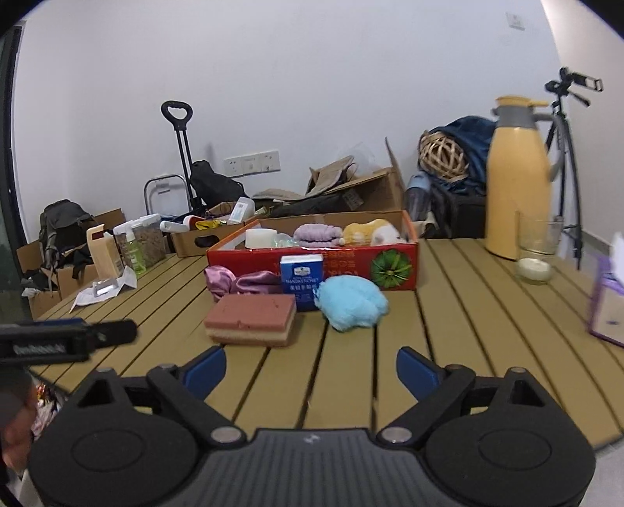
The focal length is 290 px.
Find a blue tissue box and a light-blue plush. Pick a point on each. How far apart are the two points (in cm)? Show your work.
Blue tissue box: at (302, 272), depth ~ 35.6 cm
Light-blue plush: at (351, 302), depth ~ 32.4 cm
Offset across the image ~ 6.6 cm
Depth offset = 35.6 - 32.4 = 3.2 cm
Distance = sqrt(offset across the image**2 + depth offset**2) = sqrt(6.6**2 + 3.2**2) = 7.3 cm
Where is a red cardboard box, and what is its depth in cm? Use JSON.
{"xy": [378, 265], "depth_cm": 38.4}
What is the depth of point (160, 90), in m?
1.03
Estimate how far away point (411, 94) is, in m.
0.91
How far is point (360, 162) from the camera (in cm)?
99.6
